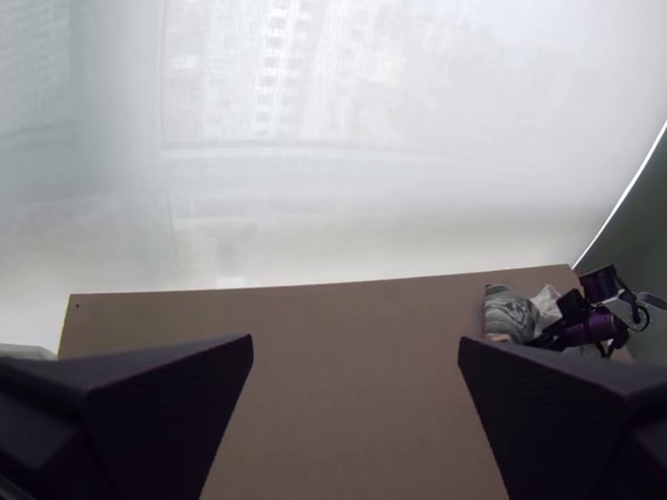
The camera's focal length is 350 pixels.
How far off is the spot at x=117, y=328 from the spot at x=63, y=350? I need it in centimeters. 11.0 centimeters
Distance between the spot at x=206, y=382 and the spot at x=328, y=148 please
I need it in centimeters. 50.1 centimeters
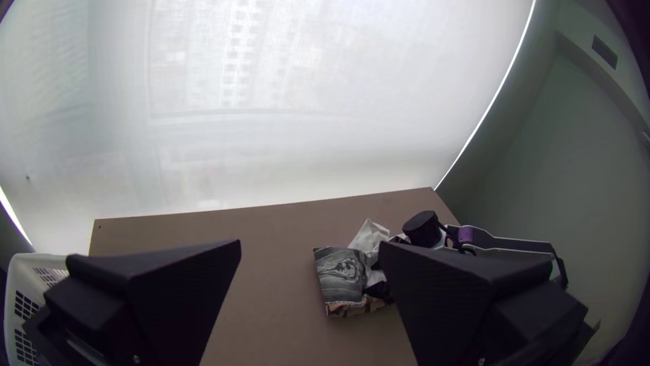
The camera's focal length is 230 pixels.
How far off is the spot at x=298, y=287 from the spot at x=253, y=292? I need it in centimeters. 10.1 centimeters
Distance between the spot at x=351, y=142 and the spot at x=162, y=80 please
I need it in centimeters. 53.3 centimeters
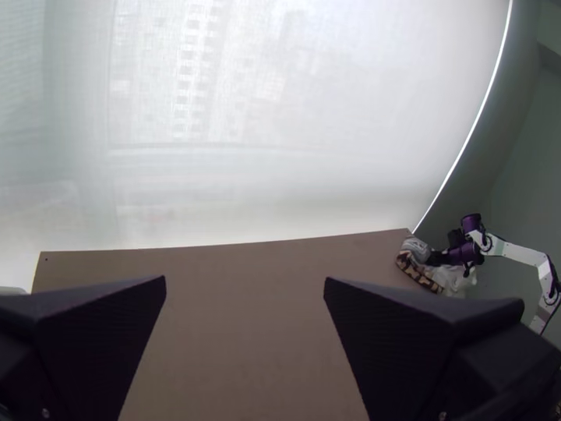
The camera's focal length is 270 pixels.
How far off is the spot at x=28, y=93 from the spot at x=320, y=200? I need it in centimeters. 81.2 centimeters
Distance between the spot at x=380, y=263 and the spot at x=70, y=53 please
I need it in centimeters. 94.9 centimeters
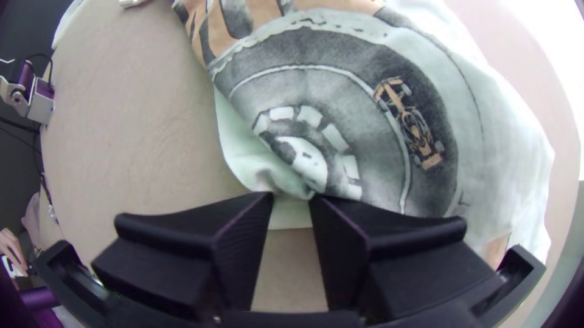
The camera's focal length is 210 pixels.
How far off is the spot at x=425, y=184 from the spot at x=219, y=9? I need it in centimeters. 14.4 centimeters
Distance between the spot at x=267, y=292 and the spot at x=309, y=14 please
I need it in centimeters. 17.1 centimeters
